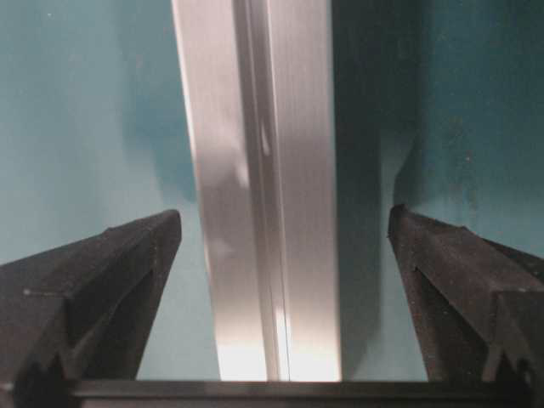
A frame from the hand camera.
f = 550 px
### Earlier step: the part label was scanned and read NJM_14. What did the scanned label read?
NJM_14

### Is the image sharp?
No, it's somewhat blurry.

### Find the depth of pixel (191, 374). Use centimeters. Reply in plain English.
The camera is separated from pixel (191, 374) by 20.5 cm.

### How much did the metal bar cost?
The photo can't show what the metal bar cost.

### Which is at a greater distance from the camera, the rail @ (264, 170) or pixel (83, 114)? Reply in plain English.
Between the rail @ (264, 170) and pixel (83, 114), the one lying at greater depth is pixel (83, 114).

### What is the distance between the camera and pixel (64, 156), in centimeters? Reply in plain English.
Pixel (64, 156) lies at roughly 16.9 cm from the camera.

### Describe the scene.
A silvery metal bar with a groove along its length runs down the middle of the view over a blue-green surface. Dark gripper fingers sit on either side of it at the lower left and right, joined by a dark bar along the bottom edge.

